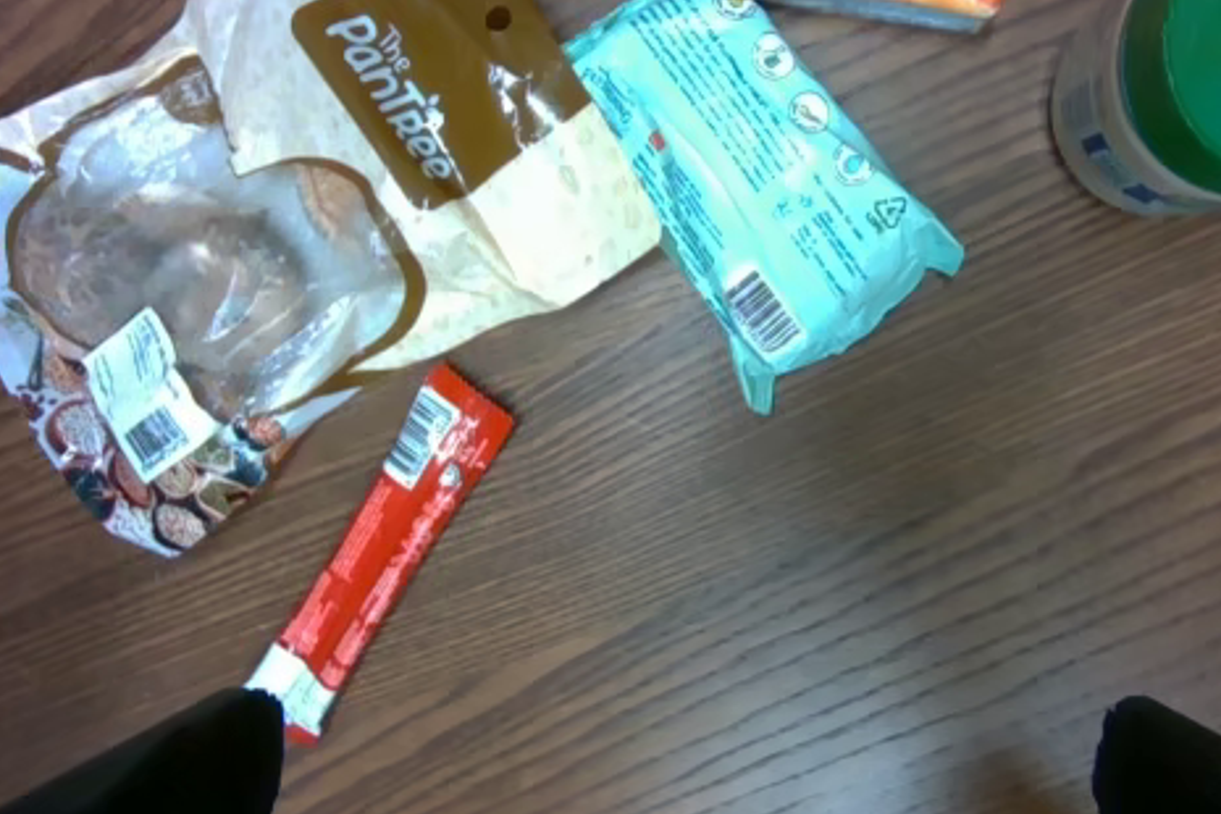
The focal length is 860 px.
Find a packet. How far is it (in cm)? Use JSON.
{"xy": [802, 242], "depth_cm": 25.1}
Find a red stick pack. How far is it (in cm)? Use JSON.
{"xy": [452, 439], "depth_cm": 28.9}
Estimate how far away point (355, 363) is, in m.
0.291
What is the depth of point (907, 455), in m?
0.280
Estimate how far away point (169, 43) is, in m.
0.278
